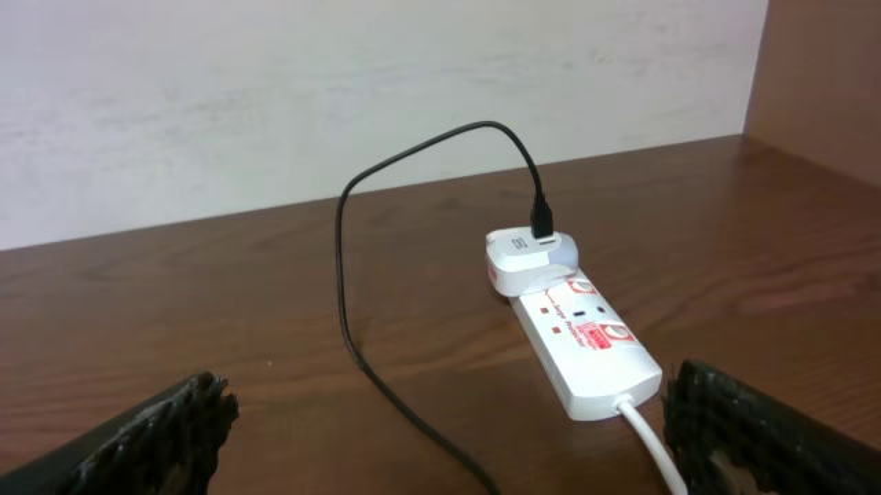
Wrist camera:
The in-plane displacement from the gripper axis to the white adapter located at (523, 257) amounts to 7 centimeters to the right and 8 centimeters down.
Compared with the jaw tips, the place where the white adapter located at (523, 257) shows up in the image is higher.
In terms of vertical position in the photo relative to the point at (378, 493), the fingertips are further up.
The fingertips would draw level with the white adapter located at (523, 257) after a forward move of 24 centimeters.
